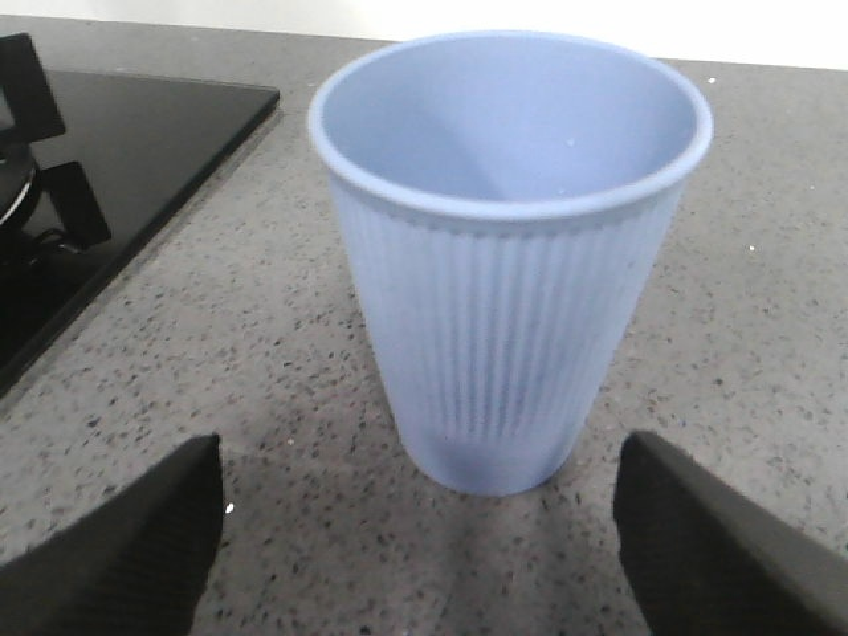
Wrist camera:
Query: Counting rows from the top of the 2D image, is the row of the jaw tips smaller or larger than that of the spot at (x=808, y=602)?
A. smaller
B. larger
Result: A
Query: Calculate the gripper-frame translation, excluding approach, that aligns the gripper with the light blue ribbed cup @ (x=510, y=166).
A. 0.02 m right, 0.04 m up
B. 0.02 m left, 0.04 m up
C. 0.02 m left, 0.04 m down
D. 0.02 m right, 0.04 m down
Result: A
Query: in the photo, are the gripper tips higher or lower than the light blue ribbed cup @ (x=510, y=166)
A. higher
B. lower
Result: B
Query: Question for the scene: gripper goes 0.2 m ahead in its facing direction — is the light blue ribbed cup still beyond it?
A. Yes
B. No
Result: B
